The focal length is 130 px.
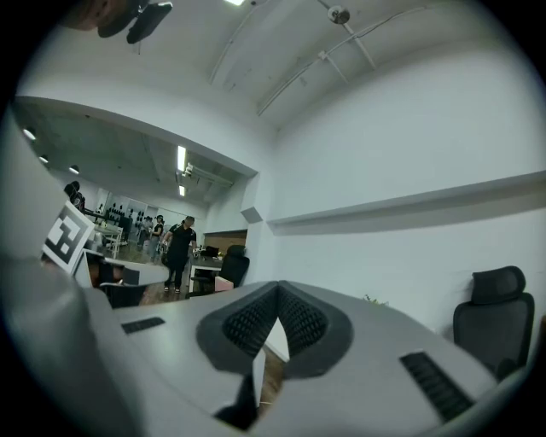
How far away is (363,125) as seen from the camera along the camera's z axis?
0.822 meters

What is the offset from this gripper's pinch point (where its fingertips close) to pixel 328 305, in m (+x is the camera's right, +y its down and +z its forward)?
(0.038, 0.000, -0.041)

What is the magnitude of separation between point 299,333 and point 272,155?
2.156 meters

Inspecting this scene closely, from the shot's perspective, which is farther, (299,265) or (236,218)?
(236,218)

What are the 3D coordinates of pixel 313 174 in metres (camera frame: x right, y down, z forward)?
(0.349, -0.396, 1.146)

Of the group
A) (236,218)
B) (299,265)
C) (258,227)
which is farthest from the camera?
(236,218)

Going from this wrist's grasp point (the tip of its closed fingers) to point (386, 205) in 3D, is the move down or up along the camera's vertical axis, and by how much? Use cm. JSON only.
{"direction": "up", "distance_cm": 12.7}

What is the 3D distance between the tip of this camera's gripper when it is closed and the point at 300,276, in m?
1.161

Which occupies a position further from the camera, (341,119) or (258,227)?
(258,227)

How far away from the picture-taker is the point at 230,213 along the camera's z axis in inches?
120.52

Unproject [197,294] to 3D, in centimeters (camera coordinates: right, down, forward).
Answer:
(-95.6, 93.8, 127.9)

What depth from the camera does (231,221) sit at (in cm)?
283.8

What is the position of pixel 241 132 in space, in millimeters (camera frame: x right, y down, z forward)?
(-510, -1247, 1675)

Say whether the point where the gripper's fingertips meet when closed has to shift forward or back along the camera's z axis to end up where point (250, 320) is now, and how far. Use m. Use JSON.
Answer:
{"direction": "back", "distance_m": 0.035}

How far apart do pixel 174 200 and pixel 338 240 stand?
7.306 m

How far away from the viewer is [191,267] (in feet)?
5.617

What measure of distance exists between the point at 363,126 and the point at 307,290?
129.1 centimetres

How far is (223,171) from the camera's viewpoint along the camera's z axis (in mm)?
3713

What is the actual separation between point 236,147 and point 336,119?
4.189 ft

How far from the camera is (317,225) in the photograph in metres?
1.148

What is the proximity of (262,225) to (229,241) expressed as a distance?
6.554ft

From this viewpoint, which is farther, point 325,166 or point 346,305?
point 325,166

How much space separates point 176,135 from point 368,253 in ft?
7.310

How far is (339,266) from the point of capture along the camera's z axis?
874 millimetres

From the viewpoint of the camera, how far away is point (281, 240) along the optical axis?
4.871 ft

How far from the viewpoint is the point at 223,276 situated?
1578 millimetres

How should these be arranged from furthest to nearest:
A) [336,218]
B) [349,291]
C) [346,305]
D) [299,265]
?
[299,265]
[336,218]
[349,291]
[346,305]
